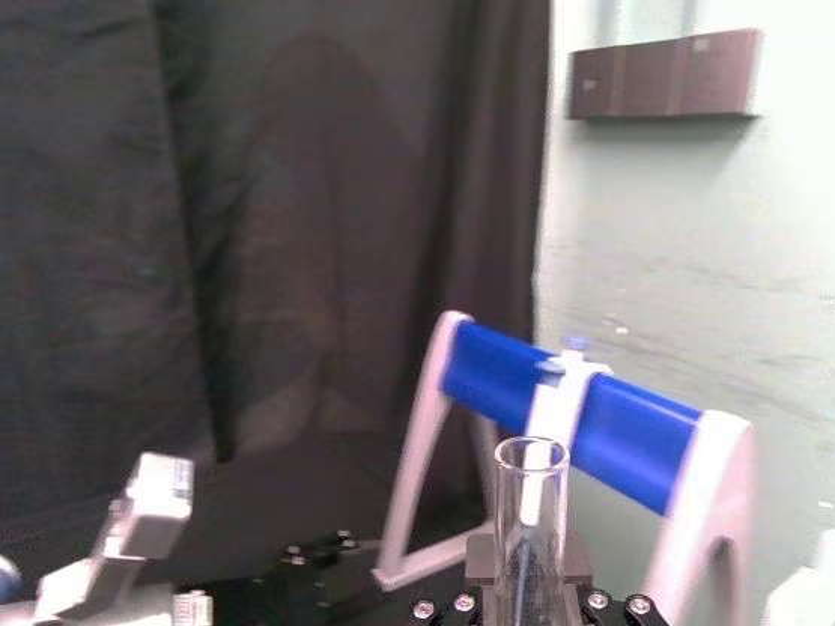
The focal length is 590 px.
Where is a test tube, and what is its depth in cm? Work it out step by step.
Pixel: (527, 550)
Endpoints: (495, 556), (563, 556)
Apparent size = 563 − 495 = 68 px
Physical size ≈ 1.6 cm
Distance from the camera = focal length × physical size / apparent size = 590 × 1.6 / 68 = 13.9 cm
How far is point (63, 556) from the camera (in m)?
0.624
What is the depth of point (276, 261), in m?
0.782
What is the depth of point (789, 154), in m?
0.664
